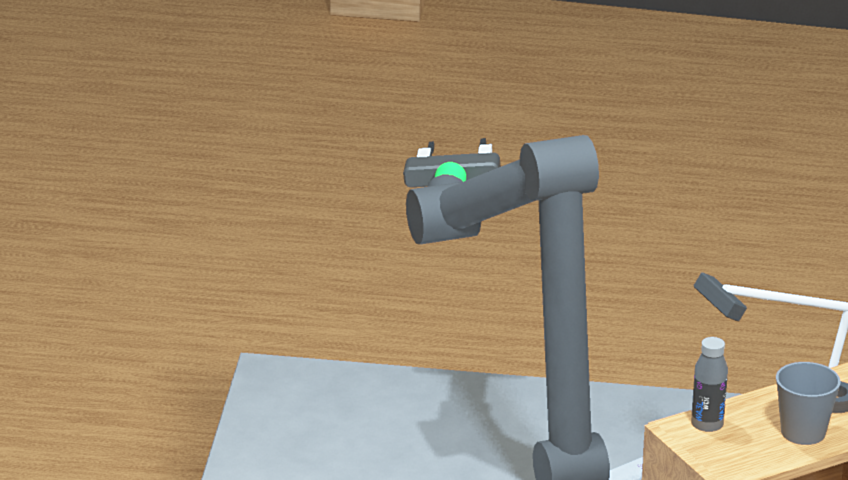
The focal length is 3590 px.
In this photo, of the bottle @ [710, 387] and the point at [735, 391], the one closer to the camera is the bottle @ [710, 387].
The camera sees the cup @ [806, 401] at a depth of 15.6 ft.
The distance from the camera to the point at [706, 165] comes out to 24.6 ft.
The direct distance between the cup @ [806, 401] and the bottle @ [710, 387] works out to 0.4 ft.
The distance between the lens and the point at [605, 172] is 24.5 ft.
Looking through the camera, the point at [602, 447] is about 16.7 ft away.
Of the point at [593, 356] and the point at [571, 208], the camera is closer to the point at [571, 208].
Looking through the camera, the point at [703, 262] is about 23.5 ft away.
